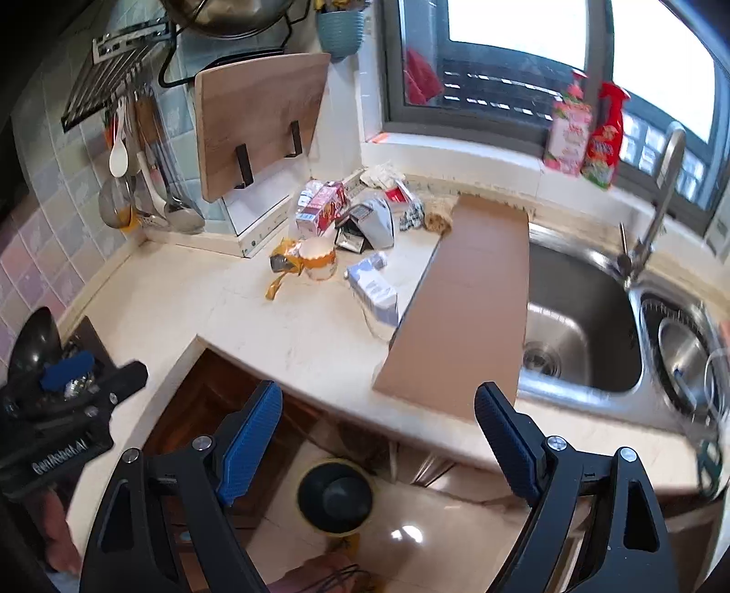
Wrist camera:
What's the z-distance of pixel (382, 290) from the camera, in meters? Round it. Just the number.
0.43

Is pixel (320, 189) more distant from the camera than 1.2 metres?
No.

From where the camera is, is pixel (257, 214) the more distant one compared to pixel (478, 451)?
Yes.

From the camera, how far is pixel (504, 458), in meters? Round it. Just the number.
0.08

Which one is more in the foreground, pixel (335, 537) or pixel (564, 504)?
pixel (564, 504)

